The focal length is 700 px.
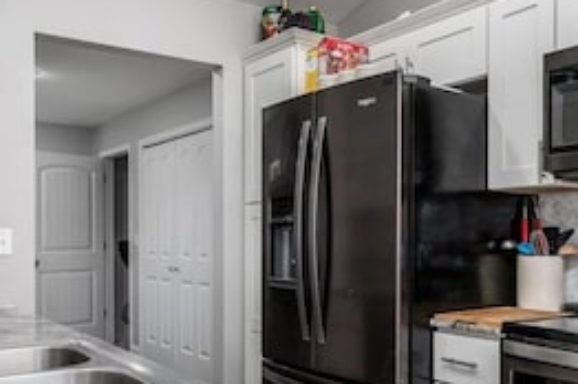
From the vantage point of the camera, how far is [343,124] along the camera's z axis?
2707 millimetres

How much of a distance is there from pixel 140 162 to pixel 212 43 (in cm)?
253

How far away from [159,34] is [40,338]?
6.73 ft

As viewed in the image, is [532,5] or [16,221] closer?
[532,5]

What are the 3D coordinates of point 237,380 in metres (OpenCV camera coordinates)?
(-0.28, 1.03, 3.75)

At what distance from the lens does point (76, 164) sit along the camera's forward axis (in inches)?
276

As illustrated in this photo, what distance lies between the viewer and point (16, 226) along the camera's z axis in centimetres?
318

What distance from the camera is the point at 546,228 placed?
2.79 m

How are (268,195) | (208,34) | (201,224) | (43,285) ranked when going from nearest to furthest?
(268,195)
(208,34)
(201,224)
(43,285)

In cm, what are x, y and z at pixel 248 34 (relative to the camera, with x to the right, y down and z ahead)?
(-21, -86, 394)

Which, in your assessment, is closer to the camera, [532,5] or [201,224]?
[532,5]

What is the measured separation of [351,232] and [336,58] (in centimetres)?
104

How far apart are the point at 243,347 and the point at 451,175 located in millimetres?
1661

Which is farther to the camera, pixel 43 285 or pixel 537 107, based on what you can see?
pixel 43 285

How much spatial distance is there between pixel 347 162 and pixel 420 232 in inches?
16.1

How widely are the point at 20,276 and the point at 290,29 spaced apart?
1.72 metres

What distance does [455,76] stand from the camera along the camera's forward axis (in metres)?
2.87

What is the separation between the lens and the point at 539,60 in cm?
253

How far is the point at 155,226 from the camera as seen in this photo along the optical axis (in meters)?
5.86

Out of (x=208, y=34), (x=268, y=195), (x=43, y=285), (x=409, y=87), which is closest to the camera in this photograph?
(x=409, y=87)

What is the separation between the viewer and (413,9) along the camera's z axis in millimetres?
3670

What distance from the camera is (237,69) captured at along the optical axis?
3.88 meters

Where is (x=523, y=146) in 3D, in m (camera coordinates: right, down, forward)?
(0.88, -0.17, 2.56)
